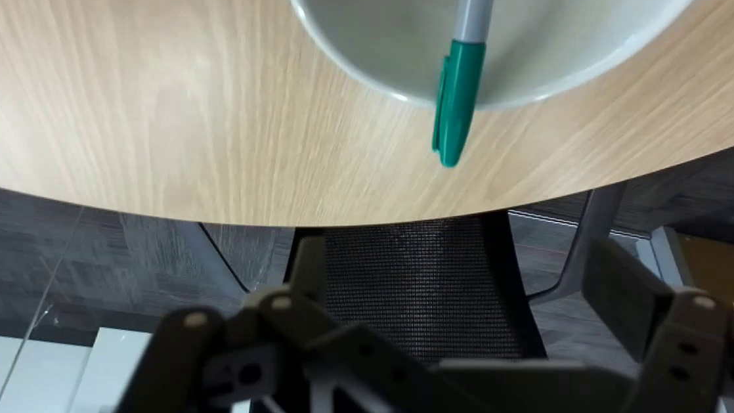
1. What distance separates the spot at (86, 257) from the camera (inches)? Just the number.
94.2
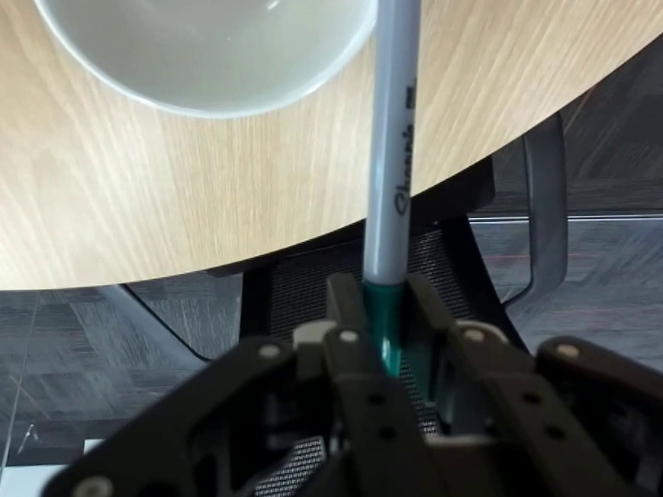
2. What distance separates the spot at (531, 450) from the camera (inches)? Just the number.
3.5
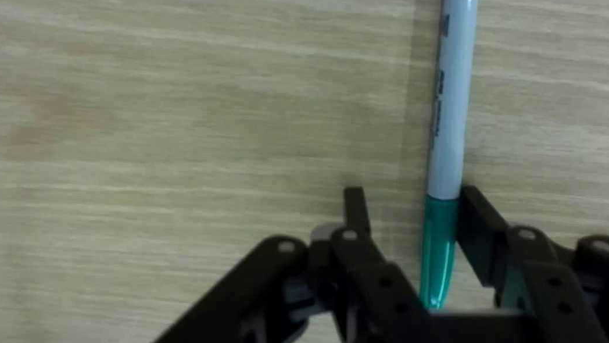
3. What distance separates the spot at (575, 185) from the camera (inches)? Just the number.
6.3
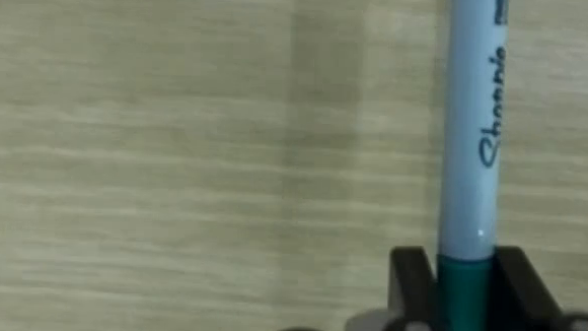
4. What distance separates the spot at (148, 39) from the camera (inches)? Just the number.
7.0
